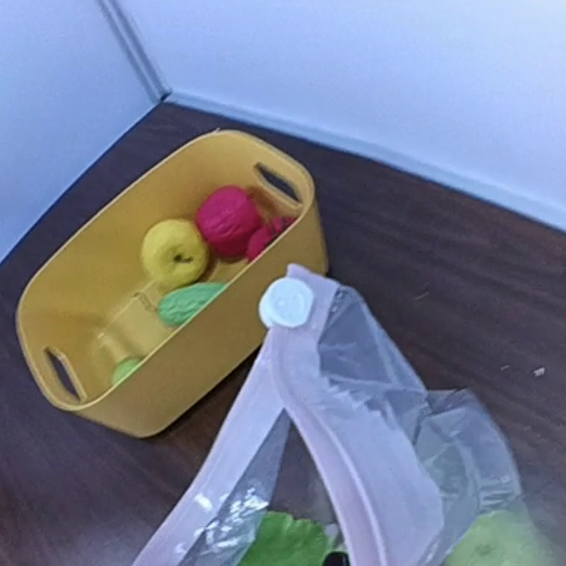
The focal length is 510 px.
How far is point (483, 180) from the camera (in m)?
0.560
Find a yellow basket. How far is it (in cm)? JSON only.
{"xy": [86, 315], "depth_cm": 53.2}
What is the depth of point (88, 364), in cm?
50.8
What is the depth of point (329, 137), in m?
0.659
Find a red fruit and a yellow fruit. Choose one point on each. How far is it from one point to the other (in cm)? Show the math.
Red fruit: pixel (229, 216), depth ~ 52.1 cm
Yellow fruit: pixel (173, 245), depth ~ 51.5 cm
Gap in the image plane ~ 6.9 cm
Depth gap = 52.1 - 51.5 = 0.6 cm
Distance = sqrt(gap in the image plane**2 + depth gap**2) = sqrt(6.9**2 + 0.6**2) = 6.9 cm
